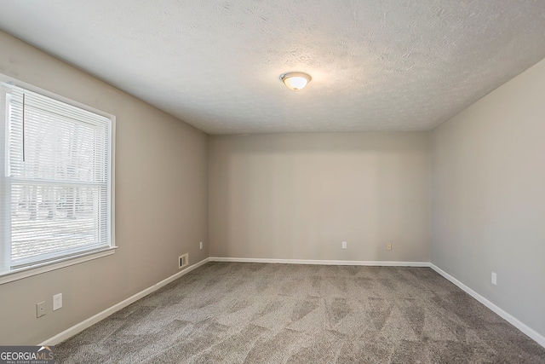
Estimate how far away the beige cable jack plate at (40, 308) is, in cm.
216.4
